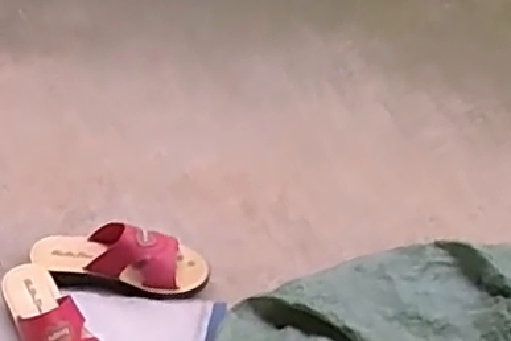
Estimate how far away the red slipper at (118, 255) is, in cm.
104.9
